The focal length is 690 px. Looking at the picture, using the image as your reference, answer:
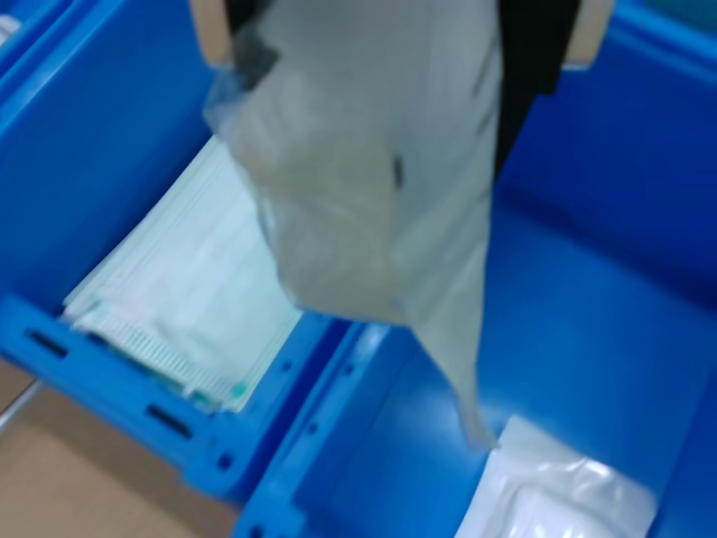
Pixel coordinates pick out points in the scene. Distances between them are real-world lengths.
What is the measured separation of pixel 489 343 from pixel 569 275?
0.177 ft

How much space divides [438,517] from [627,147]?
0.173m

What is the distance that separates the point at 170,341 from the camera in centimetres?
30.7

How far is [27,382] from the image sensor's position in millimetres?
328

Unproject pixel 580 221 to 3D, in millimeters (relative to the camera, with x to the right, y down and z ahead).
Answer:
(107, -23, 340)

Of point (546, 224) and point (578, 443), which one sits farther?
point (546, 224)

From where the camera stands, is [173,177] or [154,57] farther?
[173,177]

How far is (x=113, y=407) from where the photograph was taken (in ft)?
0.868

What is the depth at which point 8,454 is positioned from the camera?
310 millimetres

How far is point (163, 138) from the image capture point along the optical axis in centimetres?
33.8

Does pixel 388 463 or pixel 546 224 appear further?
pixel 546 224

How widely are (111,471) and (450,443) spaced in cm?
15.1

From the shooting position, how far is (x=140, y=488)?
0.308 metres

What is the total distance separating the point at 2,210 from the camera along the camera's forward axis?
0.273 m

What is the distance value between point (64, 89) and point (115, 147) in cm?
4.7

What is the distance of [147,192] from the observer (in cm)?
34.8

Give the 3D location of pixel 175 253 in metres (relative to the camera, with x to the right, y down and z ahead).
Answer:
(-0.089, -0.007, 0.330)

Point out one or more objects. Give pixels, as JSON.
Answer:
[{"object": "cotton packet", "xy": [370, 191]}]
